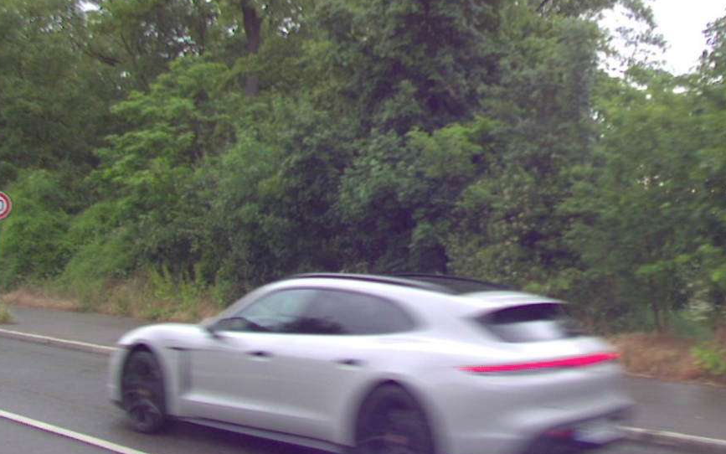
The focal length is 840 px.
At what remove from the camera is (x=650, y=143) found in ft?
39.7

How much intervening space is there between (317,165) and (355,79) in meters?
2.23

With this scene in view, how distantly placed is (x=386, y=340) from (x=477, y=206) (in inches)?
426

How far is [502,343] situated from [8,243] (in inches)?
1149

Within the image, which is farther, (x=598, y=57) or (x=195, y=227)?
(x=195, y=227)

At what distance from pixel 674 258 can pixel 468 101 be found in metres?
7.57

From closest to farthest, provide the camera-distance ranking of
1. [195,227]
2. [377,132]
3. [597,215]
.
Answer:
1. [597,215]
2. [377,132]
3. [195,227]

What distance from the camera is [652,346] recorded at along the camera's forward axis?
5.14 m

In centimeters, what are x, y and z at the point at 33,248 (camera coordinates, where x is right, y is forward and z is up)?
(-1159, 3108, -75)

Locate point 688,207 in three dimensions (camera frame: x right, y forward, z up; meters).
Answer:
(4.60, 11.40, 0.27)

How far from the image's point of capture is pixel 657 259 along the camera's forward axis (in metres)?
12.4

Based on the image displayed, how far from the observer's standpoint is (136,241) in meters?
25.5

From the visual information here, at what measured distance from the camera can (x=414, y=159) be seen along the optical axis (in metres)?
17.1

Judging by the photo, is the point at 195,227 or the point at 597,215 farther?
the point at 195,227

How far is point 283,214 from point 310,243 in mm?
1007

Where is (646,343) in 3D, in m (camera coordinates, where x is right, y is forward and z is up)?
(1.79, 5.11, -0.71)

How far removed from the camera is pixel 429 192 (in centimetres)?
1660

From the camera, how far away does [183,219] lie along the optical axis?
23437 millimetres

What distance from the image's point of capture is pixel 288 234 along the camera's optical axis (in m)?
20.2

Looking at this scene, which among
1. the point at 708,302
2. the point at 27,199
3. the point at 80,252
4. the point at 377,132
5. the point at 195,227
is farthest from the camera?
the point at 27,199

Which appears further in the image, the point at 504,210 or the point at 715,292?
the point at 504,210

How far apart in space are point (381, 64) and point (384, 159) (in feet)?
7.73

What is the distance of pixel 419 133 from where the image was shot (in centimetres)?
1580
